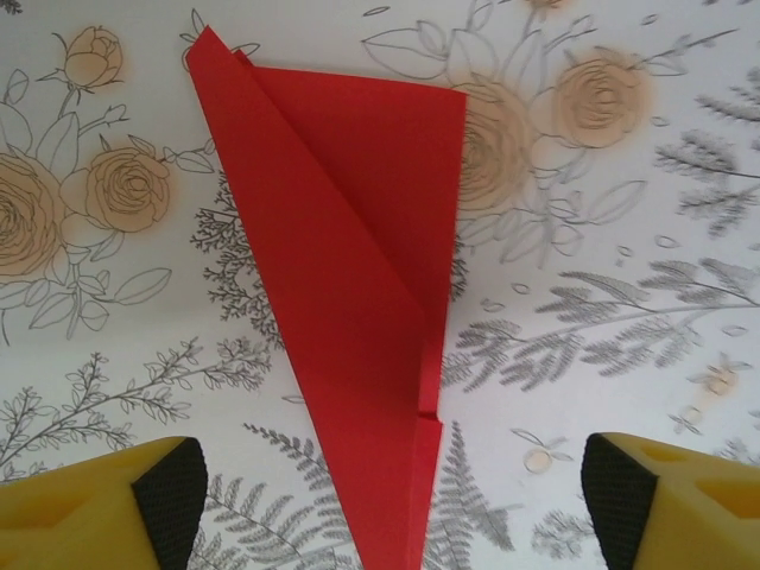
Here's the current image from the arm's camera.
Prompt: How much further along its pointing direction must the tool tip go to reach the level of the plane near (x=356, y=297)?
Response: The plane near (x=356, y=297) is 2.1 inches ahead.

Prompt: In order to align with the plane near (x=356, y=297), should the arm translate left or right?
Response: The answer is left.

